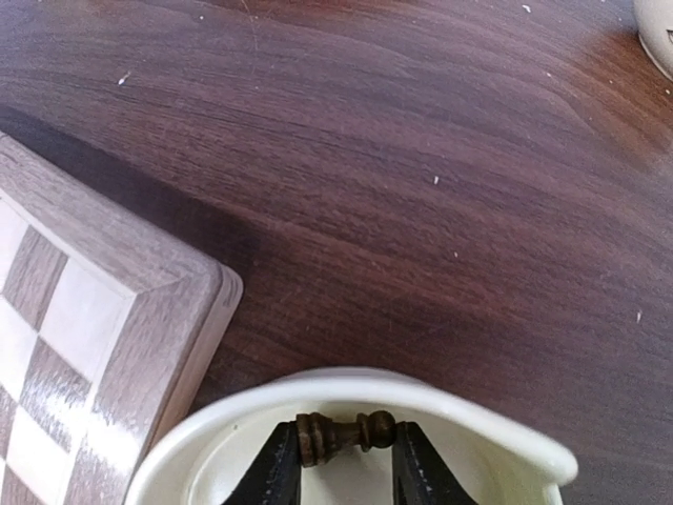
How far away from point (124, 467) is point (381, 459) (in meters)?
0.083

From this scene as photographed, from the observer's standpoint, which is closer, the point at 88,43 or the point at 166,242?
the point at 166,242

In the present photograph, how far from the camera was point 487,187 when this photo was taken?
5.01 inches

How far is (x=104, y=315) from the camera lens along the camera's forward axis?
9.2cm

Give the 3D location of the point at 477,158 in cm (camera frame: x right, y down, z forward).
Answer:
(5.3, -3.6, 13.0)

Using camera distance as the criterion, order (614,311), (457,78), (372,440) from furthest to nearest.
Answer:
(457,78), (614,311), (372,440)

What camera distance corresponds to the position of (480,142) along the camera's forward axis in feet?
0.433

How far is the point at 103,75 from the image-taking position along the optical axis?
146 millimetres

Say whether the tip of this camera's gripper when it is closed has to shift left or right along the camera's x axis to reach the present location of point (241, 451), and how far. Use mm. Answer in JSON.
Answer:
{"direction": "left", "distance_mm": 33}

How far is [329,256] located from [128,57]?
0.155 m

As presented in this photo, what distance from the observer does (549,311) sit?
0.116 m

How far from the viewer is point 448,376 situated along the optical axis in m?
0.111

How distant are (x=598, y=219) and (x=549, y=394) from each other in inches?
2.96

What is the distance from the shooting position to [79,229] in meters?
0.099

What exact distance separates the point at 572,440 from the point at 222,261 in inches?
5.84

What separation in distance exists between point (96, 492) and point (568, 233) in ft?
0.644

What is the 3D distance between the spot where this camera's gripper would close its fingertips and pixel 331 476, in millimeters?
24

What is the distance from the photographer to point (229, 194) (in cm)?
12.8

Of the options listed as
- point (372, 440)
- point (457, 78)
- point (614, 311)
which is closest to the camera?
point (372, 440)

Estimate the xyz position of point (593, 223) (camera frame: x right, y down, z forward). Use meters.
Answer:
(0.105, -0.011, 0.124)

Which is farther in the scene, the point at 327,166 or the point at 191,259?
the point at 327,166

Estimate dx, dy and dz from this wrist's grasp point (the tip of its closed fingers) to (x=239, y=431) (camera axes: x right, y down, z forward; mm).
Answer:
(-33, 1, 4)

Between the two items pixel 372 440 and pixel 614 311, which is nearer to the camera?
pixel 372 440

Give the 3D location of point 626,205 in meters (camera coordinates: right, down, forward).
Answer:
(0.129, -0.020, 0.126)

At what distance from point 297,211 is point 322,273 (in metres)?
0.024

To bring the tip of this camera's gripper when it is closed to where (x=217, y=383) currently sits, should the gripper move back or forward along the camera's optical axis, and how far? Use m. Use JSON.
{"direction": "forward", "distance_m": 0.019}

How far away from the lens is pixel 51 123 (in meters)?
0.140
